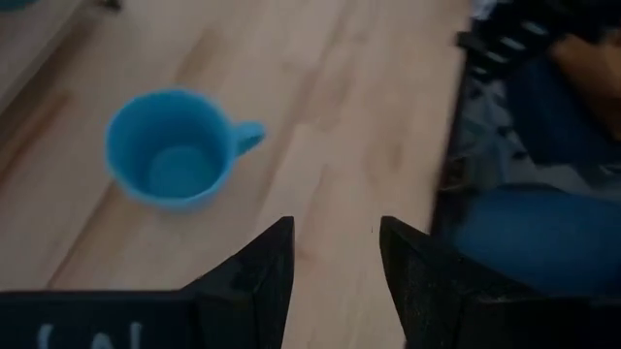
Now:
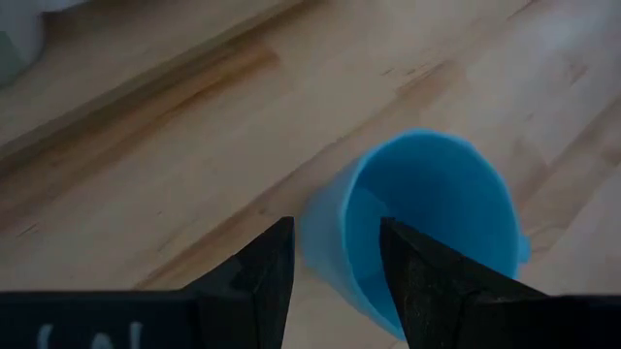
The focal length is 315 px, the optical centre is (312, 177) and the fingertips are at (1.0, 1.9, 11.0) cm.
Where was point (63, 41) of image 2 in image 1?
out of view
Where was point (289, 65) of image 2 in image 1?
[82, 95]
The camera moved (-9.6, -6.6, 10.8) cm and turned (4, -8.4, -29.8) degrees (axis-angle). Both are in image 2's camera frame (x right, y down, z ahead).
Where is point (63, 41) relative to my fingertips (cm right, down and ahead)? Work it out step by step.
Match in image 1: out of view, so can't triangulate
Estimated depth ≈ 14.2 cm
Right of the camera ≈ -11.4 cm
Down from the camera ≈ -6.2 cm
Offset = (right, down, depth) − fingertips = (-11.4, -6.2, 14.2) − (1.0, 1.9, 11.0) = (-12.4, -8.1, 3.2) cm
Would closing now pinch that exact spot? no
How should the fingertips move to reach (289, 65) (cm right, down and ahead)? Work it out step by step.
Match in image 1: (82, 95)
Lens distortion: small
Without the rotation = (82, 95) rotated by (-4, 8.4, 29.8) degrees = (206, 41)
Disparity in x = 206 − 289 = -83 px
Pixels from centre = 206 − 312 = -106 px
Depth = (focal length × move right − pixels from centre × move ahead) / disparity = (315 × (-9.6) − (-106) × 10.8) / (-83) = (-3024 − (-1144.8)) / (-83) = -1879.2 / (-83) = 22.6 cm
Right of the camera = (x − centre x) × depth / focal length = (289 − 312) × 22.6 / 315 = -1.7 cm
Down from the camera = (y − centre y) × depth / focal length = (65 − 177) × 22.6 / 315 = -8.0 cm
Offset = (right, down, depth) − fingertips = (-1.7, -8.0, 22.6) − (1.0, 1.9, 11.0) = (-2.7, -9.9, 11.6) cm
Would closing now pinch that exact spot? no
